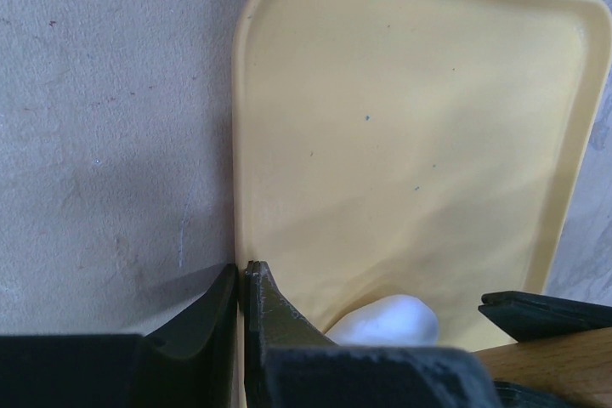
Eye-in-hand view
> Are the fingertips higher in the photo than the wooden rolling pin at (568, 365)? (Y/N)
Y.
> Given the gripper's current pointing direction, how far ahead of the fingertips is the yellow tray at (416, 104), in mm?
It's 64 mm.
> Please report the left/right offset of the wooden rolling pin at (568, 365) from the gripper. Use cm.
10 cm right, roughly.
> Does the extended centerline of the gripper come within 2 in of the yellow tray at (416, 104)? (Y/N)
N.
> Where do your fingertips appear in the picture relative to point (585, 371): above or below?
The fingertips appear above point (585, 371) in the picture.
